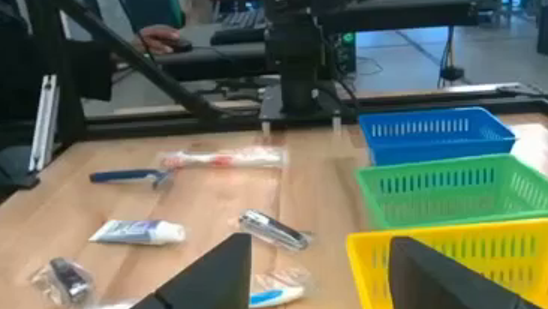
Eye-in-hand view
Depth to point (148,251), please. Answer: 44.7cm
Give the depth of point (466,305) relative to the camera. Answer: 7.0cm
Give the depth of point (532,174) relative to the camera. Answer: 40.8cm
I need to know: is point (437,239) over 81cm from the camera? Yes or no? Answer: no
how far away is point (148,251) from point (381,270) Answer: 22.0cm
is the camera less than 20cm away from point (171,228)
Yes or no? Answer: no
